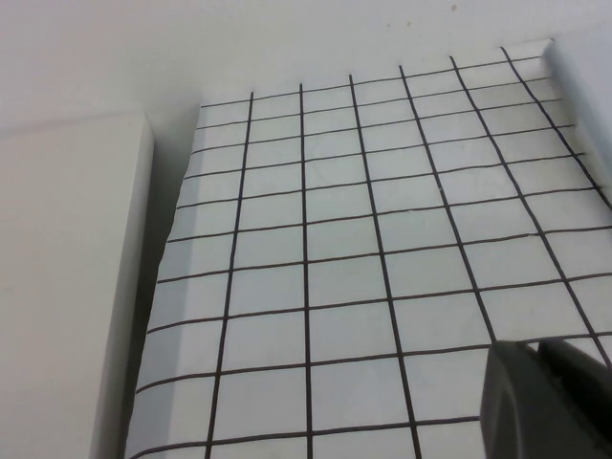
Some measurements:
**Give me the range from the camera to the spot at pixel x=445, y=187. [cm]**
Roughly 42.8 cm.

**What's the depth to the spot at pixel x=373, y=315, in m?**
Its depth is about 0.346 m.

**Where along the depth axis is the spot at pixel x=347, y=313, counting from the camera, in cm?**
I'd estimate 35.0 cm.

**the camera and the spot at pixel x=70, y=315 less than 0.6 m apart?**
yes

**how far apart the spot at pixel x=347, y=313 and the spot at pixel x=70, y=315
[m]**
That's roughly 0.187 m.

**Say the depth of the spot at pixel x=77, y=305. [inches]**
It's roughly 15.6 in from the lens.

